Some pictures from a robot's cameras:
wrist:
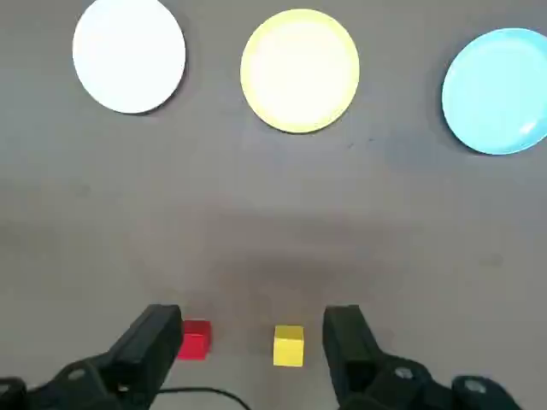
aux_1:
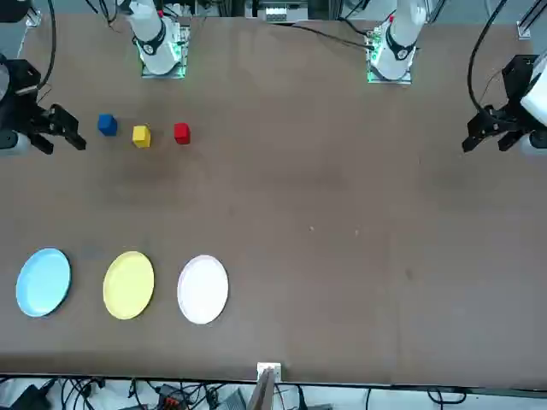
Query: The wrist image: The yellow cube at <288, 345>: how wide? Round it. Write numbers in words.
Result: two inches
